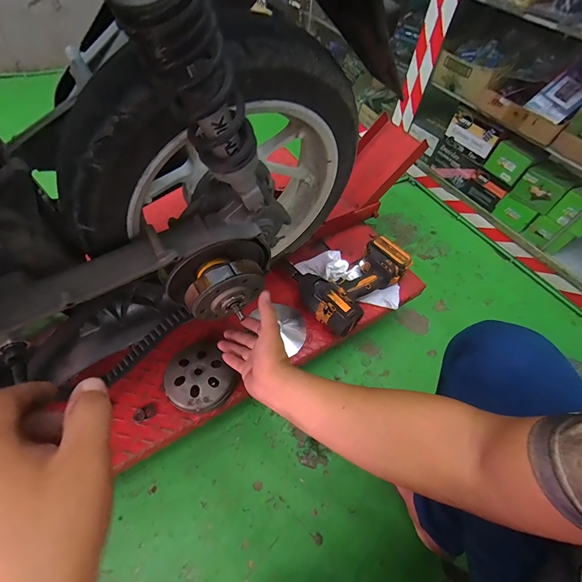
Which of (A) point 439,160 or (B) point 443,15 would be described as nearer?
(B) point 443,15

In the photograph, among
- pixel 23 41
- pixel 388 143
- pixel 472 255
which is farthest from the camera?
pixel 23 41

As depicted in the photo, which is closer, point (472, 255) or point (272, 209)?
point (272, 209)

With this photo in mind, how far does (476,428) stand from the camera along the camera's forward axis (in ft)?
1.018

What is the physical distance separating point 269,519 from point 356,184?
90.7cm

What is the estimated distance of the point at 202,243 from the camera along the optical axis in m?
0.391

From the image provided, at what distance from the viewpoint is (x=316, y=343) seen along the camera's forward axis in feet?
2.217

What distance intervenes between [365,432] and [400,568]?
0.448 m

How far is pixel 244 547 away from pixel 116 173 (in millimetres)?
677

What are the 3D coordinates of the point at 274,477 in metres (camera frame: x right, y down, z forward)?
(-0.035, 0.397, 0.655)

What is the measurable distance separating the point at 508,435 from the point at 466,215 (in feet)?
3.317

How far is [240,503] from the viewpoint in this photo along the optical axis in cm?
62.4

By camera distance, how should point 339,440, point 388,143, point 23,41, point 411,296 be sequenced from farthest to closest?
point 23,41 → point 388,143 → point 411,296 → point 339,440

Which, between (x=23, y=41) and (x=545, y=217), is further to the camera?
(x=23, y=41)

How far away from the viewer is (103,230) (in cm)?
41.1

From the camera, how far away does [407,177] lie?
125.6 cm

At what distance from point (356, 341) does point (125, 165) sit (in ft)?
2.250

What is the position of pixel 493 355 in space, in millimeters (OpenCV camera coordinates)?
(264, 84, 401)

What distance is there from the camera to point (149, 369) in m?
0.628

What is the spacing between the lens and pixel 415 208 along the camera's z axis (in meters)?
1.176

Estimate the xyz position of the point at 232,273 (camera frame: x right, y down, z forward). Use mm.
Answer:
(-79, -24, 418)

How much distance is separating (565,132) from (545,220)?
0.820ft

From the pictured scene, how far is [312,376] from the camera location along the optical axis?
1.331ft
